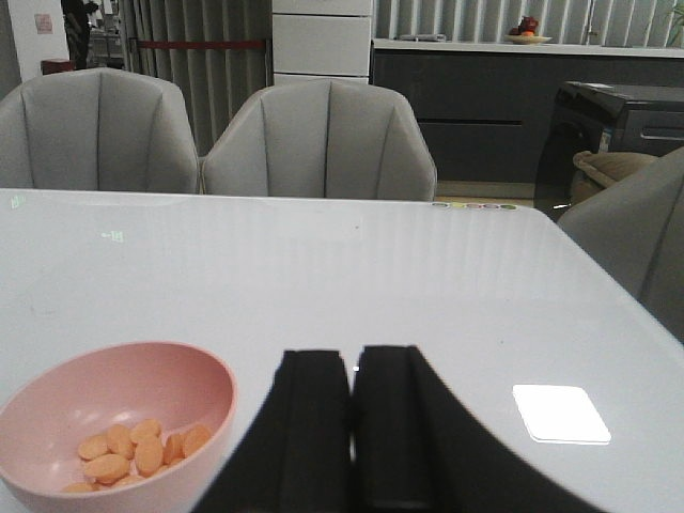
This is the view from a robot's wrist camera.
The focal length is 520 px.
the surface at <88, 164> z-depth: 1167 mm.
the surface at <322, 97> vs the surface at <190, 350> depth delta: 799 mm.
depth order the surface at <201, 185> vs the surface at <306, 381> - farther: The surface at <201, 185>.
farther of the surface at <170, 275> and the surface at <252, 444>: The surface at <170, 275>.
the surface at <252, 444> ↔ the surface at <201, 185> distance: 1043 mm.
